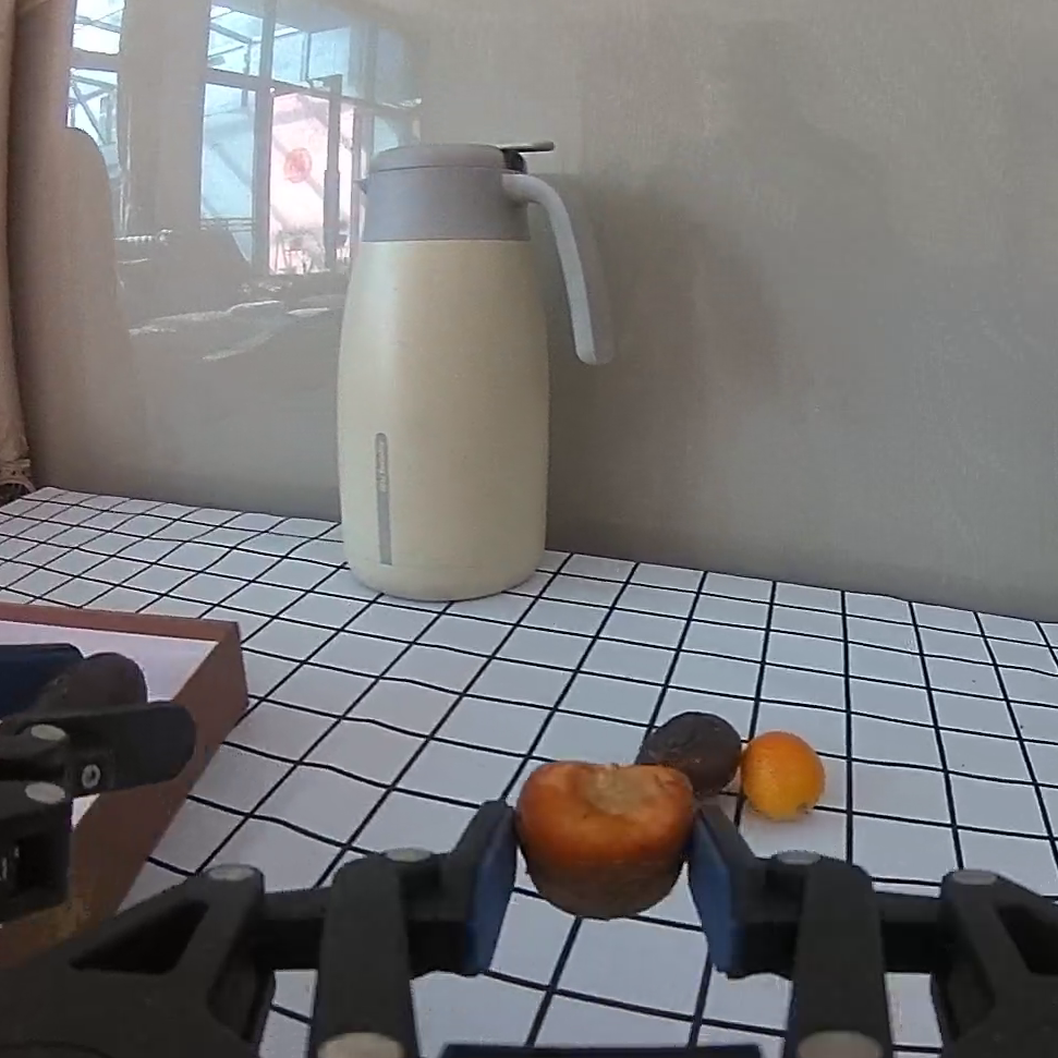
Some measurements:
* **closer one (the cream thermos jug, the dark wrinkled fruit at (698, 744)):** the dark wrinkled fruit
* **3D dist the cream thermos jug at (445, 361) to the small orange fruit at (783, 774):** 0.288 m
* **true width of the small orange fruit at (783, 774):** 0.033 m
